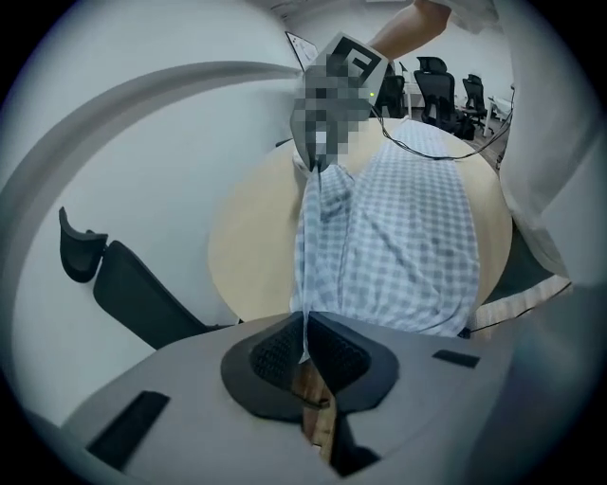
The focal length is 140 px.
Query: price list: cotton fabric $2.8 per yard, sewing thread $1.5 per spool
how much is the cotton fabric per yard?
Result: the cotton fabric is $2.8 per yard.
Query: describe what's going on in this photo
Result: a gripper's dark jaws hold one end of a blue and white checkered fabric laid over a round, light wood table, while another handheld device is at the far end with an arm reaching in. black office chairs stand around a room with white walls, all seen through a fisheye lens.
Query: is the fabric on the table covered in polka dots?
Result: no, it's checkered
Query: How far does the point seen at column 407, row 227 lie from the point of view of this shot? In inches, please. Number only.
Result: 8.6
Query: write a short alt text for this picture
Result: fisheye view of a gripper handling checkered fabric on a round table in an office.
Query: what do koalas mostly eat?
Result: koalas mostly eat eucalyptus leaves.
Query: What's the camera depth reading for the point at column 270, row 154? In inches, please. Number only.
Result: 27.7
